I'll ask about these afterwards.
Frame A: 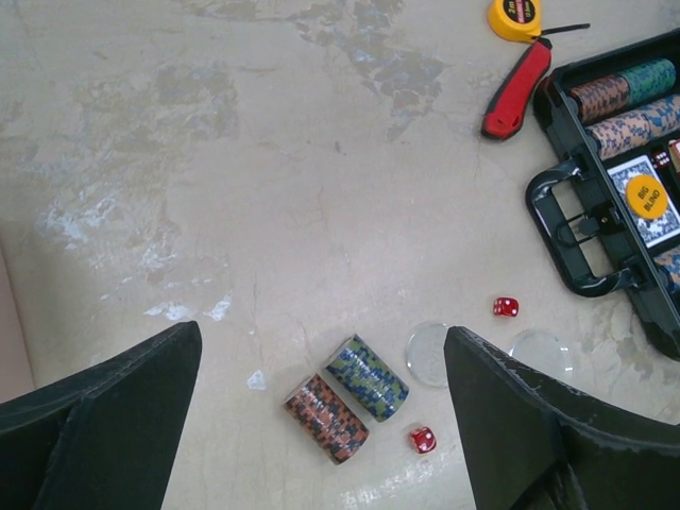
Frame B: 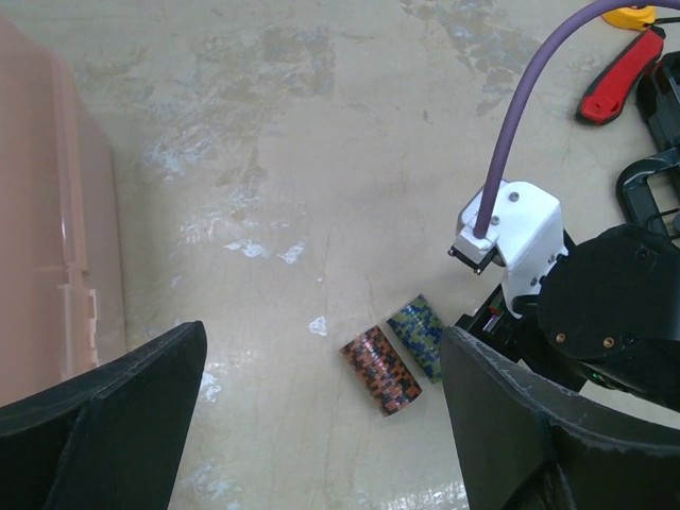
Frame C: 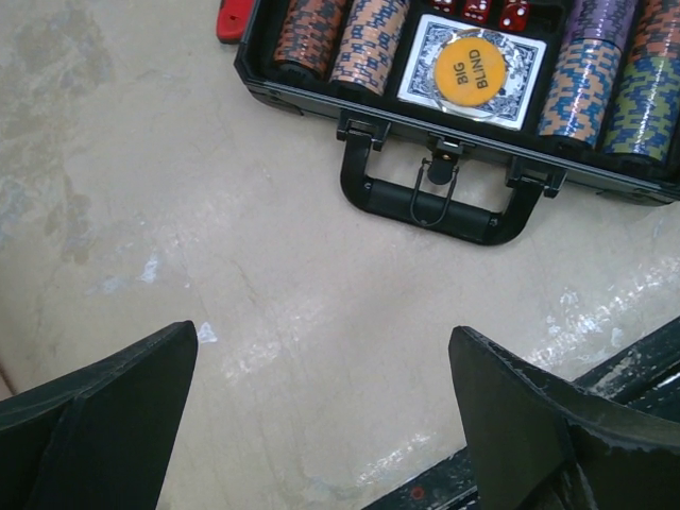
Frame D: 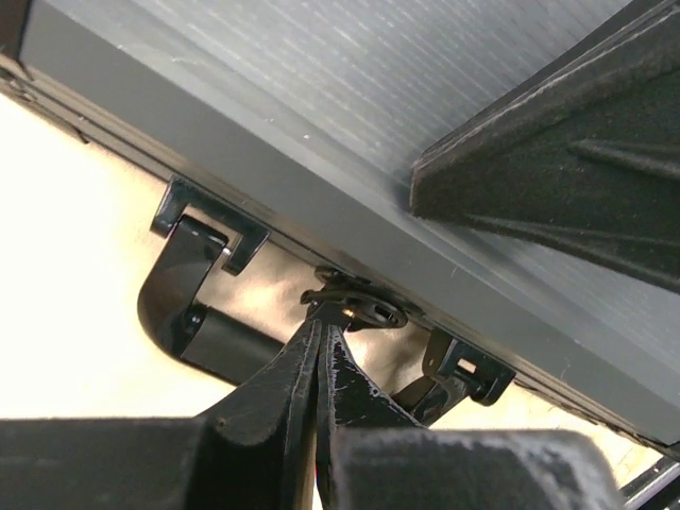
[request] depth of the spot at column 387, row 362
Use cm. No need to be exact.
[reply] 23 centimeters
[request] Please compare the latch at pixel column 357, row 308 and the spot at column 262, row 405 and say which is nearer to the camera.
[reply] the spot at column 262, row 405
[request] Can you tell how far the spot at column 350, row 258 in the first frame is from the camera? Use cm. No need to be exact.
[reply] 43 centimeters
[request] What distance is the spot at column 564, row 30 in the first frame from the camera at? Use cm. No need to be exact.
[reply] 54 centimeters
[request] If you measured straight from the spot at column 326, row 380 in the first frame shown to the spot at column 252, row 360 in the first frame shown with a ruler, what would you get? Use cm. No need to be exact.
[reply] 7 centimeters
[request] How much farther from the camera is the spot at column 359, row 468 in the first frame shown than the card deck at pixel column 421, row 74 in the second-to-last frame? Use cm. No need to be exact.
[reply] 7 centimeters
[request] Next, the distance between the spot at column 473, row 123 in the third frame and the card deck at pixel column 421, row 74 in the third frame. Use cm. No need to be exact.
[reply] 6 centimeters
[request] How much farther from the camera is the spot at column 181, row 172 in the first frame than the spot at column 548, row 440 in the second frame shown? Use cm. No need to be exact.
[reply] 35 centimeters
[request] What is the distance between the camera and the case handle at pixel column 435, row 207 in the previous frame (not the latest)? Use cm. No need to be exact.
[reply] 33 centimeters
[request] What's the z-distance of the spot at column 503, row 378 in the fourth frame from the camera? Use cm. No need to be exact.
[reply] 19 centimeters
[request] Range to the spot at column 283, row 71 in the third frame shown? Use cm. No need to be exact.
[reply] 33 centimeters
